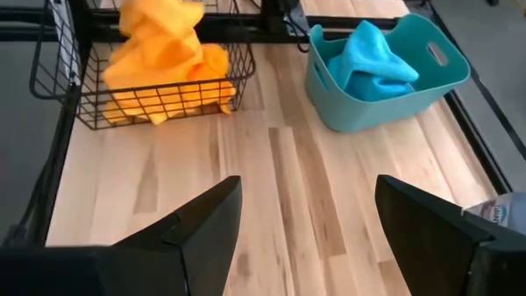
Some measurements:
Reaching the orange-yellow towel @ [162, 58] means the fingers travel 20.9 centimeters to the left, 1.7 centimeters up and 37.9 centimeters forward.
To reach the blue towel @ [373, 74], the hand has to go right.
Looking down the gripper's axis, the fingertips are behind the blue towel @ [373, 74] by 37.3 centimeters.
